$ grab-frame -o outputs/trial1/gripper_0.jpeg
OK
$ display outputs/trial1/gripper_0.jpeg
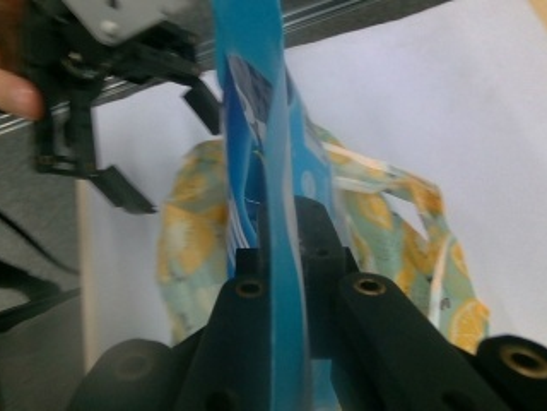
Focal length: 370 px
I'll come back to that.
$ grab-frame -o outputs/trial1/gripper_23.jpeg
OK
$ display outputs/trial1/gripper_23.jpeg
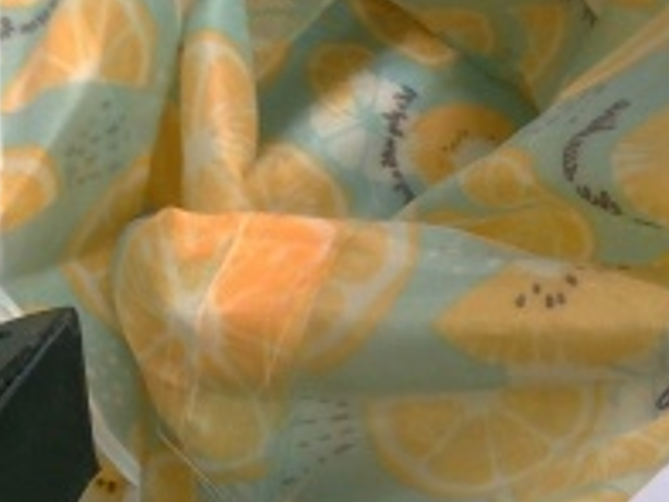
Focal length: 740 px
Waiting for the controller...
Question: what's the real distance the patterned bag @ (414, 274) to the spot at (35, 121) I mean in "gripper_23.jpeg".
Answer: 6.1 centimeters

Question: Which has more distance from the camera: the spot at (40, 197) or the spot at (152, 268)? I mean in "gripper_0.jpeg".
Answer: The spot at (40, 197)

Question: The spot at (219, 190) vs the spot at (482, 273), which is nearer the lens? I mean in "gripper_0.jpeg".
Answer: The spot at (219, 190)

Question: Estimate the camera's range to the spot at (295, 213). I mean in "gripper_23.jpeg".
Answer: 21.8 centimeters

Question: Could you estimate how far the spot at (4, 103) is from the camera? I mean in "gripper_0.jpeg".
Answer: 17.5 centimeters

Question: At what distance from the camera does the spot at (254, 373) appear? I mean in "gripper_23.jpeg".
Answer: 9.9 centimeters

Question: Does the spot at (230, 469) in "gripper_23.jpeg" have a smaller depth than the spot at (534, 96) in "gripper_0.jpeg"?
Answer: Yes

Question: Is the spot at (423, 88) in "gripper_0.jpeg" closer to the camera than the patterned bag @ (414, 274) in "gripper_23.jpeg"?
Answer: No

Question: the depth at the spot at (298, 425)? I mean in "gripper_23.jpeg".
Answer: 10.1 centimeters

